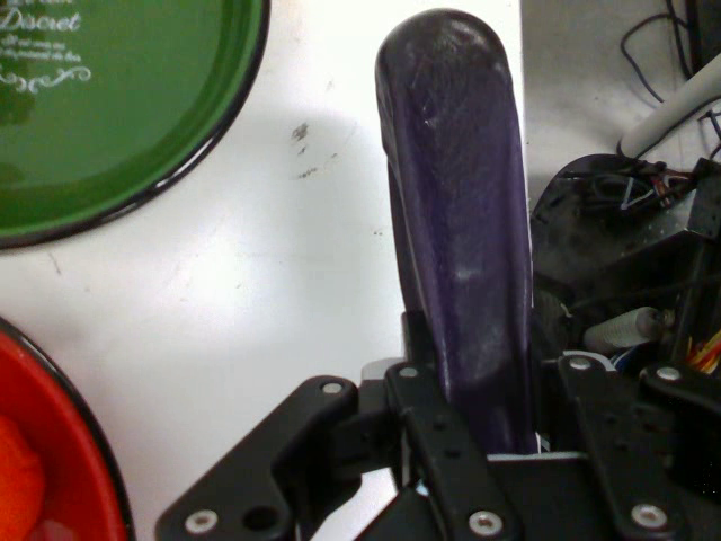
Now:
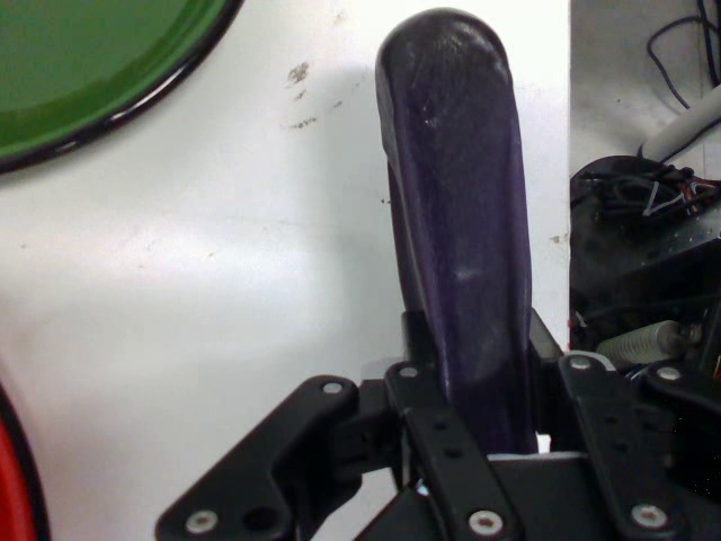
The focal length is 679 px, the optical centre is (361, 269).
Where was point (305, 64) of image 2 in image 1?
[305, 125]
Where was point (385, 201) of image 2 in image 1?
[378, 233]
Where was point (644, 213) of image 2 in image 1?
[622, 207]
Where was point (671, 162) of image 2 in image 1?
[646, 157]
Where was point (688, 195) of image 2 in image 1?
[661, 188]
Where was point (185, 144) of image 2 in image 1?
[211, 198]
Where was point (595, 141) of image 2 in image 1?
[575, 140]
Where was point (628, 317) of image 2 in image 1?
[610, 305]
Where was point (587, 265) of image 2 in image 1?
[571, 258]
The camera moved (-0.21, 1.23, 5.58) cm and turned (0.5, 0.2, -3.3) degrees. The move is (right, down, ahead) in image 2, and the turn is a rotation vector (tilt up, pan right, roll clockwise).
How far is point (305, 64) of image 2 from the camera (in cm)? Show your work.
In image 1: (305, 125)
Lens distortion: small
Corrected for the turn = (305, 125) rotated by (-0.5, -0.2, 3.3) degrees = (311, 128)
Shift in y = 128 - 64 = 64 px
Pixels from centre = 128 - 269 = -141 px
Depth = (focal length * move down - pixels from centre * move ahead) / shift = (679 * 1.23 - (-141) * 5.58) / 64 = (835.17 - (-786.78)) / 64 = 1621.95 / 64 = 25.3 cm
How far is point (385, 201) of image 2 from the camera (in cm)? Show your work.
In image 1: (378, 233)
Lens distortion: small
Corrected for the turn = (378, 233) rotated by (-0.5, -0.2, 3.3) degrees = (377, 240)
Shift in y = 240 - 201 = 39 px
Pixels from centre = 240 - 269 = -29 px
Depth = (focal length * move down - pixels from centre * move ahead) / shift = (679 * 1.23 - (-29) * 5.58) / 39 = (835.17 - (-161.82)) / 39 = 996.99 / 39 = 25.6 cm
